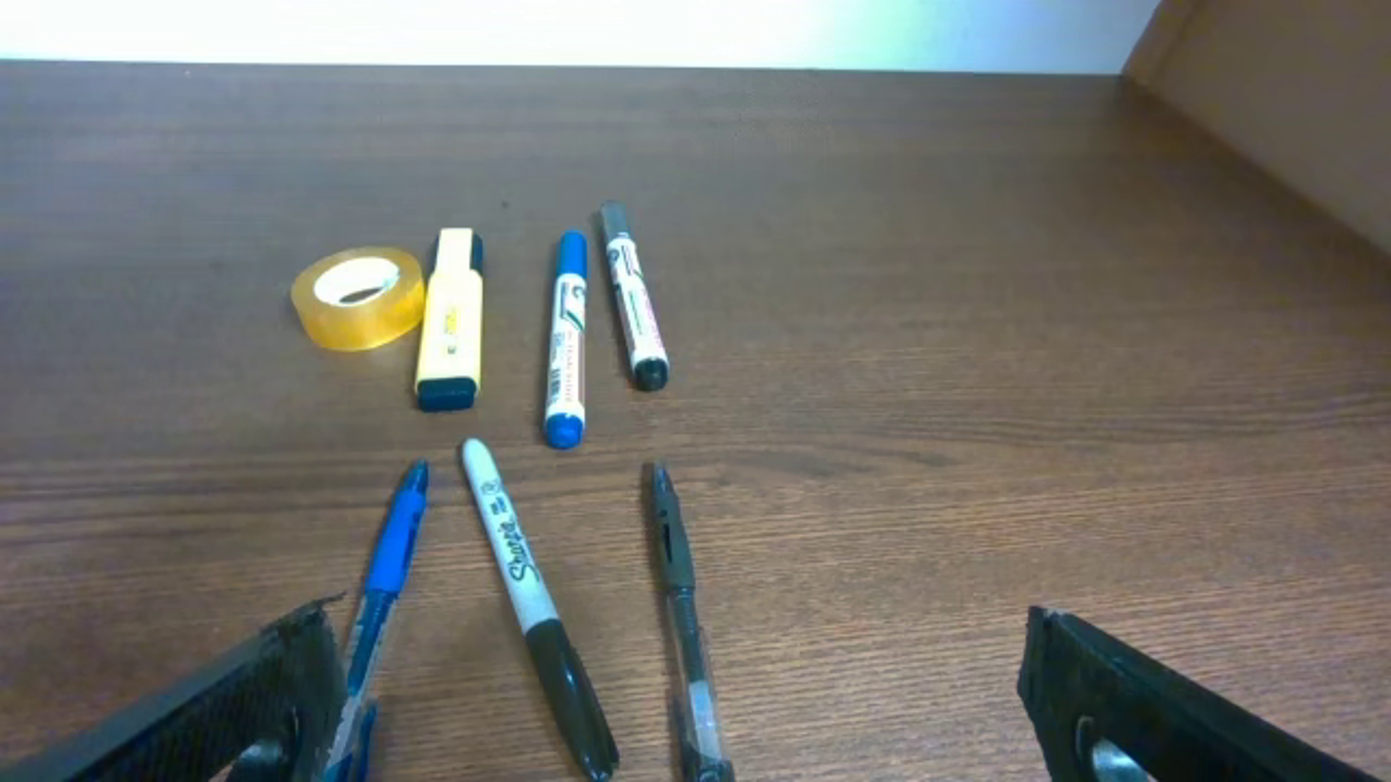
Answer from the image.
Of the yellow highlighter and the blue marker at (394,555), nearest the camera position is the blue marker.
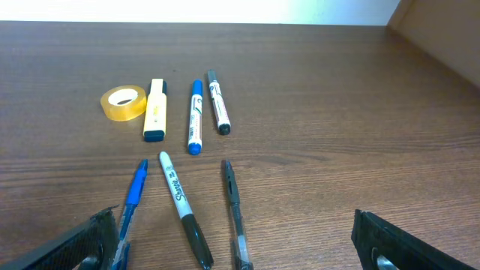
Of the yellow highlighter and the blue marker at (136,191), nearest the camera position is the blue marker.
